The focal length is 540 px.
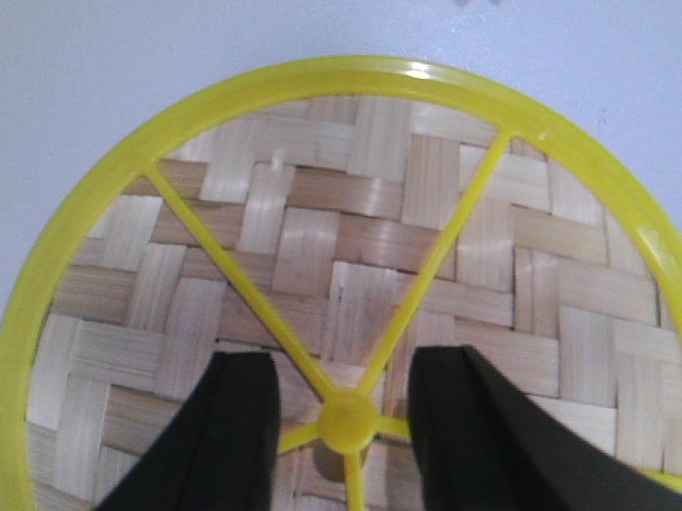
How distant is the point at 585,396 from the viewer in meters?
0.145

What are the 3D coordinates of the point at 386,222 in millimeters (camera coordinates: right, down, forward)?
(13, -9, 151)

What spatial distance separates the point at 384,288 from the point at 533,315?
0.136 feet

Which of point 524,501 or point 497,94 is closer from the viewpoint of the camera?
point 524,501

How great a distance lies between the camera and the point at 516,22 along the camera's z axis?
12.91 inches

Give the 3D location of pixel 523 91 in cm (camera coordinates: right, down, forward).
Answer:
(10.8, -9.7, 31.9)

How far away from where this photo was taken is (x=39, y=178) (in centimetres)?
32.1

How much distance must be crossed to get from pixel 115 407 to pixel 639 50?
0.337m

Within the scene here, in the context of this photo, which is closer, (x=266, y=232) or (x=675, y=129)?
(x=266, y=232)

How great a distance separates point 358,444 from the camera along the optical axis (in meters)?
0.135

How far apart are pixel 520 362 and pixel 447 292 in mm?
26

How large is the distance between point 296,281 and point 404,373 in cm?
3.8

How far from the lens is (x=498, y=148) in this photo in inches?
6.42

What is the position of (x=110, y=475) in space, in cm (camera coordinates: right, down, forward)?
(-6.1, 5.8, 14.4)

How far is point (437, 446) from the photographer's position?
88 mm

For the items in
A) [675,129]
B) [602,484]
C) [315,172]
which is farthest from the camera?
[675,129]

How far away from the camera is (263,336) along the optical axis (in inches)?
5.77

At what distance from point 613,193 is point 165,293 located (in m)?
0.135

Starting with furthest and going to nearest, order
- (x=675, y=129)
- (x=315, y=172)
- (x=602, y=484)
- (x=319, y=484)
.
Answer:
1. (x=675, y=129)
2. (x=315, y=172)
3. (x=319, y=484)
4. (x=602, y=484)

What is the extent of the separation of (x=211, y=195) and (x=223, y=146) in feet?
0.055

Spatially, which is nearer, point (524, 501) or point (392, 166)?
point (524, 501)

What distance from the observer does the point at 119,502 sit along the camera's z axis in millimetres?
71

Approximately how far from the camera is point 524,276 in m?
0.152
